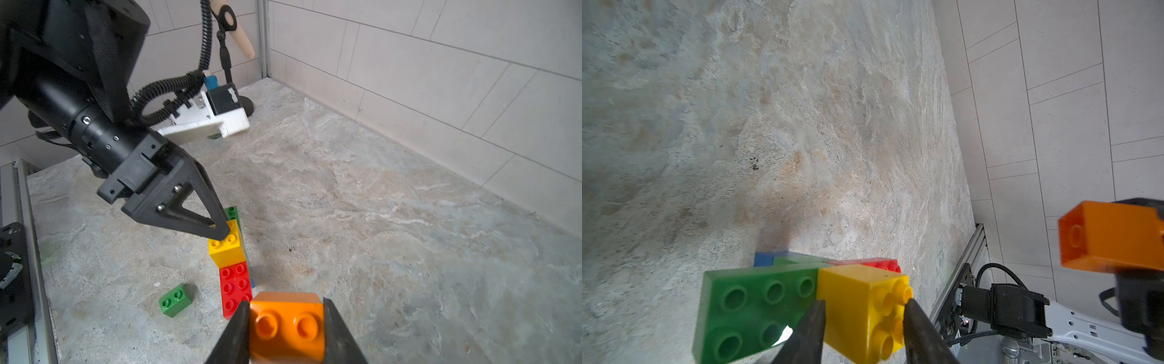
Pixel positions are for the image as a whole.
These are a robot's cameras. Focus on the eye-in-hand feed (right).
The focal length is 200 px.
Wrist camera up/down from the gripper axis toward the long green brick located at (752, 303): up
lateral gap from the jaws to the long green brick located at (752, 303): left by 45mm
the yellow brick located at (859, 296) L-R distance from jaws: left by 2mm
in-hand camera vertical offset from the gripper axis to the yellow brick located at (859, 296): up by 14mm
depth reading for the long green brick located at (752, 303): 82mm
